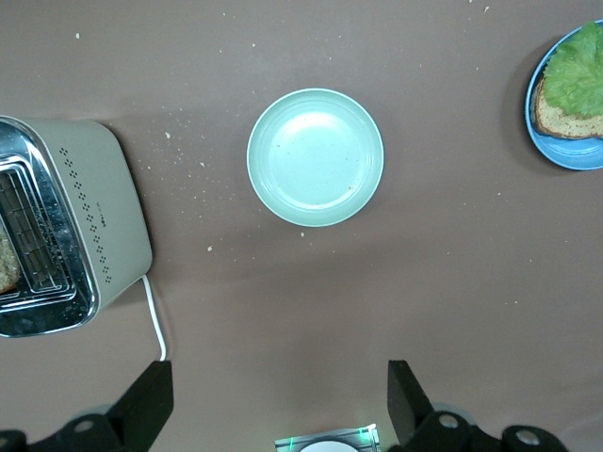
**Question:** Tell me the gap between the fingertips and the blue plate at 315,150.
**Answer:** 16.6 in

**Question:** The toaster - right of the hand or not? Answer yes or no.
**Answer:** no

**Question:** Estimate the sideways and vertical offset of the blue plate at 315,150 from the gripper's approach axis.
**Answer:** right 1.0 in; up 5.8 in

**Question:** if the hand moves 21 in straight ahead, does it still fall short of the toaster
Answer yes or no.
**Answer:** no

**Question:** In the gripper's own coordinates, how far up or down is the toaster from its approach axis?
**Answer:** up 0.9 in

